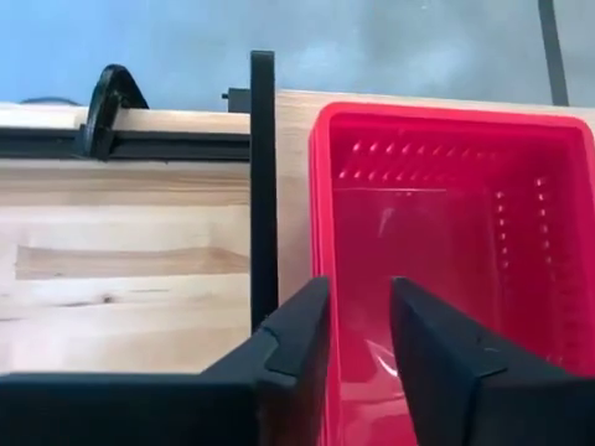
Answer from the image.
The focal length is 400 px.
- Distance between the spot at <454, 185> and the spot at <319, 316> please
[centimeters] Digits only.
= 15.5
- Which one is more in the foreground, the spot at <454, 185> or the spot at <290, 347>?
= spot at <290, 347>
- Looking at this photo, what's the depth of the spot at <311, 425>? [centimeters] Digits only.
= 7.3
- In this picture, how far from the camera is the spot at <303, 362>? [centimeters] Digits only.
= 6.2
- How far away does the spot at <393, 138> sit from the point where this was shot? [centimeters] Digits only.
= 16.7
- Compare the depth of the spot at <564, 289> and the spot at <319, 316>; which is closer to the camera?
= spot at <319, 316>
